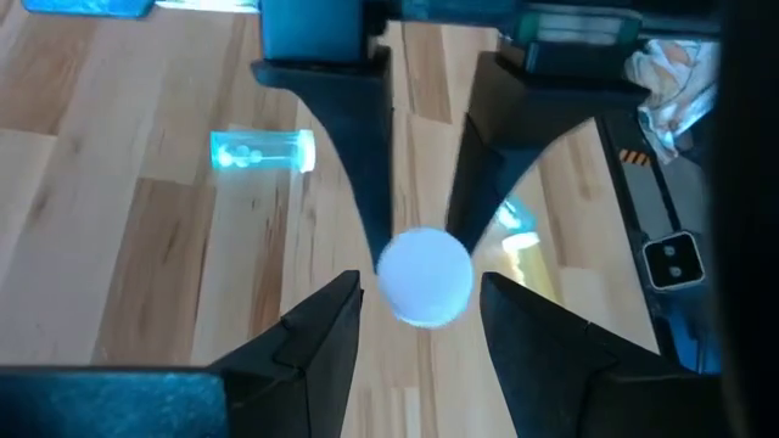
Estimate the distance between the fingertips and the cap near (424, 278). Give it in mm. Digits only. 10
